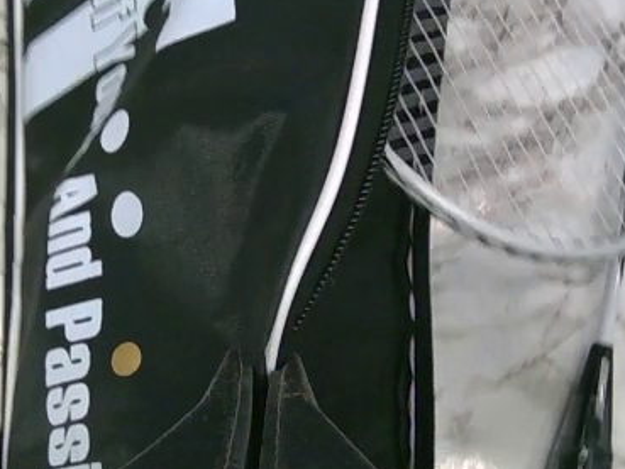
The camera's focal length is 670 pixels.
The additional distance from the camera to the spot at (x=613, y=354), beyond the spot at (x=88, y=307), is 0.124 meters.
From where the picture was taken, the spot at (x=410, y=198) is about 0.308 meters away.
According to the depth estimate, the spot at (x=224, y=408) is 0.106 meters from the camera.
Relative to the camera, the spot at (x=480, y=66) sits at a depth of 0.329 meters.
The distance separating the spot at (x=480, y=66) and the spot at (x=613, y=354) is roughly 0.152 meters.
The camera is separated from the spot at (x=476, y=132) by 0.322 meters.
